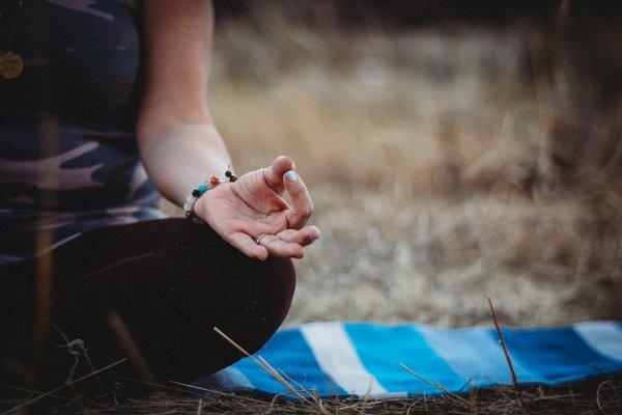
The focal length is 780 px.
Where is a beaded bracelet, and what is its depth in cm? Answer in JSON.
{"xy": [201, 191], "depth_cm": 76.5}
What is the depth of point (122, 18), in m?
0.827
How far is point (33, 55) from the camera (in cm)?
77.7
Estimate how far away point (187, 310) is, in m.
0.732
